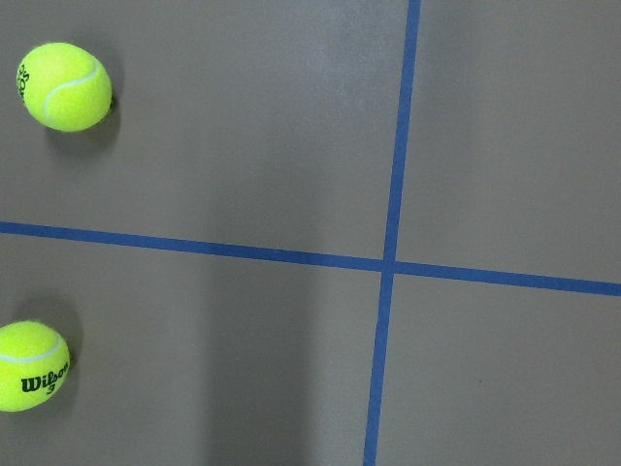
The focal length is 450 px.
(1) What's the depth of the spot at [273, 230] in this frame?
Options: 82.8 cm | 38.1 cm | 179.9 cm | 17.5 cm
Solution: 38.1 cm
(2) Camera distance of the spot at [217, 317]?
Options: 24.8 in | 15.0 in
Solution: 15.0 in
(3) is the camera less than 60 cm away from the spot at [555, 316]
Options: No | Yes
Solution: Yes
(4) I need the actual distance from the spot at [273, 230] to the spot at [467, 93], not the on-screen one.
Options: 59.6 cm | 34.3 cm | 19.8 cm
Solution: 19.8 cm
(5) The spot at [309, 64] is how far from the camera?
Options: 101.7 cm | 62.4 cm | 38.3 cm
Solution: 38.3 cm
